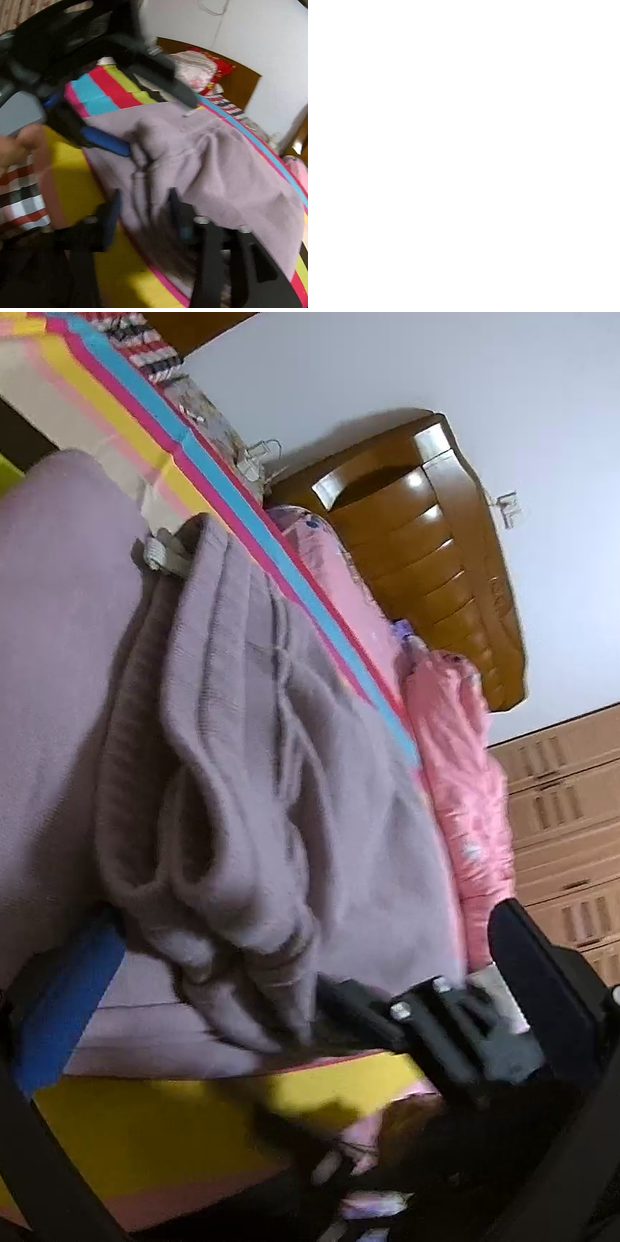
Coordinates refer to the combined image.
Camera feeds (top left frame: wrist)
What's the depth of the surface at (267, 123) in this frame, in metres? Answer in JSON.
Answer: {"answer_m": 1.190}
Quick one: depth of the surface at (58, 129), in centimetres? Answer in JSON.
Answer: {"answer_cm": 12.1}
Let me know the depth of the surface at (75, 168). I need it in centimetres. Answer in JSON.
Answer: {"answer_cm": 15.0}
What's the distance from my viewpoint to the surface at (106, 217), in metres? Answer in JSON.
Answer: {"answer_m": 0.077}
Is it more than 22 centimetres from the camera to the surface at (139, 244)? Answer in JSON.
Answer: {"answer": false}
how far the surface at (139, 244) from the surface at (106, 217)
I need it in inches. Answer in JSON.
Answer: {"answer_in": 2.2}
